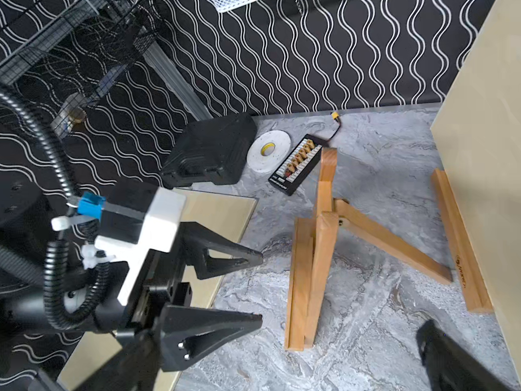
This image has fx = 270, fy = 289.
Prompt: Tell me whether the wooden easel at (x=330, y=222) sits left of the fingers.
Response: No.

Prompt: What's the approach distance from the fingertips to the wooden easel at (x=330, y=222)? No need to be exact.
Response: Around 12cm.

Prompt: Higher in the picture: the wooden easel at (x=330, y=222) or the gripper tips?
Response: The wooden easel at (x=330, y=222).

